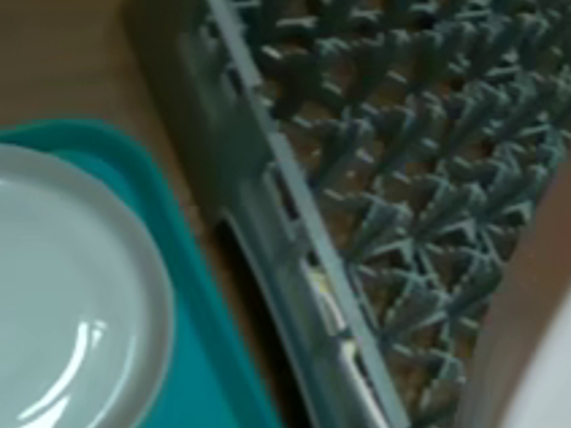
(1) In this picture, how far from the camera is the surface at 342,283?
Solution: 43.6 cm
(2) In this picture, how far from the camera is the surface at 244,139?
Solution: 48.1 cm
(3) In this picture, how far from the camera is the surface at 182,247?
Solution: 51.1 cm
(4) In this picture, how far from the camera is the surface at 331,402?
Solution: 45.9 cm
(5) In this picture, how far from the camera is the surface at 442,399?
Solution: 52.5 cm
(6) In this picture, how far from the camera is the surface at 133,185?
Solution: 52.8 cm
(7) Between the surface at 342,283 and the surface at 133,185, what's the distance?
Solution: 15.4 cm
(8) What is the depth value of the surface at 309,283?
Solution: 45.7 cm
